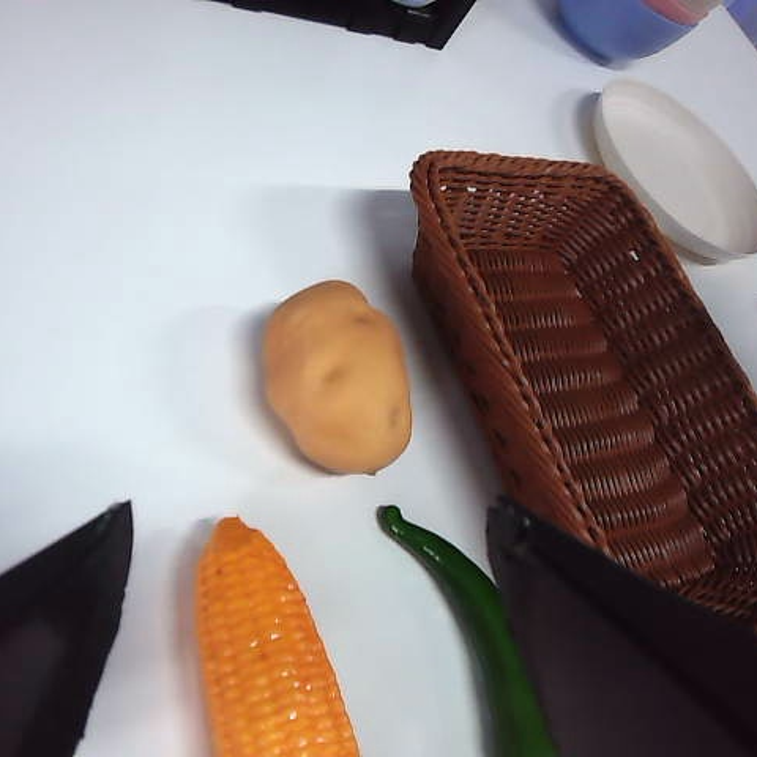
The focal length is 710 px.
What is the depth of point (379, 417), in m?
0.305
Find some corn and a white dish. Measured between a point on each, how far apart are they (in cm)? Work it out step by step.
Corn: pixel (268, 647), depth ≈ 25.0 cm
White dish: pixel (682, 166), depth ≈ 69.1 cm
Difference across the image ≈ 47.5 cm
Depth difference = 69.1 - 25.0 = 44.1 cm
Distance = √(difference across the image² + depth difference²) = √(47.5² + 44.1²) = 64.8 cm
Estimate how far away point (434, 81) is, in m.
0.569
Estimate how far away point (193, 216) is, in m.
0.388
